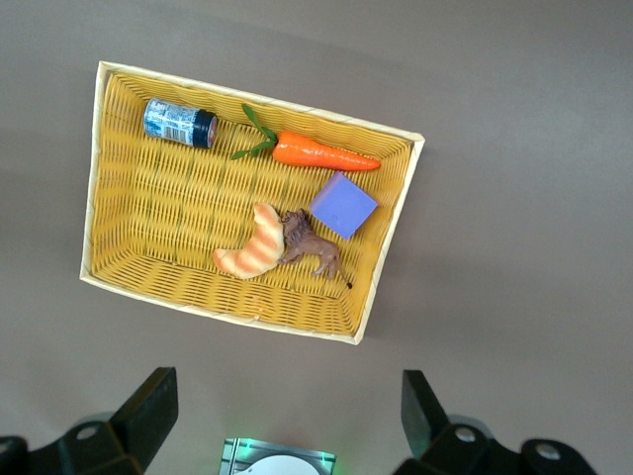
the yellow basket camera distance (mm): 538
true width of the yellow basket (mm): 381
